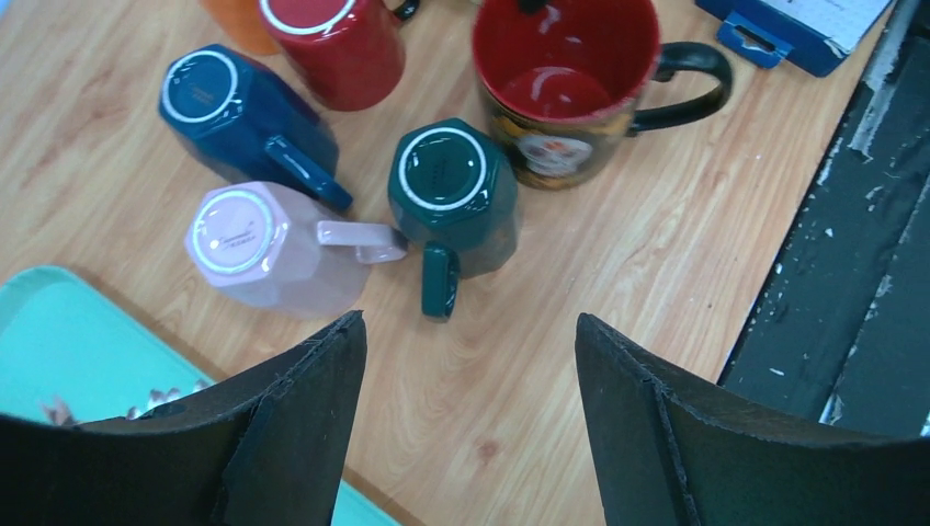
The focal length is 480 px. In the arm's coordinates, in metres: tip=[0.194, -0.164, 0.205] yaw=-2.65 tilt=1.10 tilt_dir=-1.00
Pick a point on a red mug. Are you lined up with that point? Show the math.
Red mug: at (337, 35)
Going straight down, the gripper lands at: (509, 348)
Offset right in the picture ≈ -0.106 m
Offset up in the picture ≈ 0.198 m
Picture right, in the arm's axes = (cos(yaw), sin(yaw)) = (cos(-2.65), sin(-2.65)) = (-0.882, -0.472)
Picture up, in the arm's axes = (-sin(yaw), cos(yaw)) = (0.472, -0.882)
Move = offset right × picture right + offset up × picture up = -0.106 × (-0.882, -0.472) + 0.198 × (0.472, -0.882) = (0.187, -0.125) m
New position = tip + move = (0.194, -0.164) + (0.187, -0.125) = (0.381, -0.289) m
Length of the move = √(0.187² + (-0.125)²) = 0.225 m
Lined up (within 0.02 m)? 0.225 ≥ 0.02, so no
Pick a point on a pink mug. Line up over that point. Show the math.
Pink mug: at (279, 254)
Going straight down, the gripper lands at: (509, 348)
Offset right in the picture ≈ -0.117 m
Offset up in the picture ≈ 0.046 m
Picture right, in the arm's axes = (cos(yaw), sin(yaw)) = (cos(-2.65), sin(-2.65)) = (-0.882, -0.472)
Picture up, in the arm's axes = (-sin(yaw), cos(yaw)) = (0.472, -0.882)
Move = offset right × picture right + offset up × picture up = -0.117 × (-0.882, -0.472) + 0.046 × (0.472, -0.882) = (0.125, 0.015) m
New position = tip + move = (0.194, -0.164) + (0.125, 0.015) = (0.319, -0.149) m
Length of the move = √(0.125² + 0.015²) = 0.126 m
Lined up before the move (within 0.02 m)? 0.126 ≥ 0.02, so no
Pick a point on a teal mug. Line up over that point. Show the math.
Teal mug: at (453, 181)
Going straight down, the gripper lands at: (509, 348)
Offset right in the picture ≈ -0.021 m
Offset up in the picture ≈ 0.083 m
Picture right, in the arm's axes = (cos(yaw), sin(yaw)) = (cos(-2.65), sin(-2.65)) = (-0.882, -0.472)
Picture up, in the arm's axes = (-sin(yaw), cos(yaw)) = (0.472, -0.882)
Move = offset right × picture right + offset up × picture up = -0.021 × (-0.882, -0.472) + 0.083 × (0.472, -0.882) = (0.058, -0.063) m
New position = tip + move = (0.194, -0.164) + (0.058, -0.063) = (0.252, -0.227) m
Length of the move = √(0.058² + (-0.063)²) = 0.086 m
Lined up before the move (within 0.02 m)? 0.086 ≥ 0.02, so no
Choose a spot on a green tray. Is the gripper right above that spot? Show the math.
Green tray: at (101, 372)
Going straight down, the gripper lands at: (509, 348)
Offset right in the picture ≈ -0.319 m
Offset up in the picture ≈ -0.021 m
Picture right, in the arm's axes = (cos(yaw), sin(yaw)) = (cos(-2.65), sin(-2.65)) = (-0.882, -0.472)
Picture up, in the arm's axes = (-sin(yaw), cos(yaw)) = (0.472, -0.882)
Move = offset right × picture right + offset up × picture up = -0.319 × (-0.882, -0.472) + (-0.021) × (0.472, -0.882) = (0.271, 0.169) m
New position = tip + move = (0.194, -0.164) + (0.271, 0.169) = (0.465, 0.005) m
Length of the move = √(0.271² + 0.169²) = 0.319 m
Lined up (within 0.02 m)? 0.319 ≥ 0.02, so no
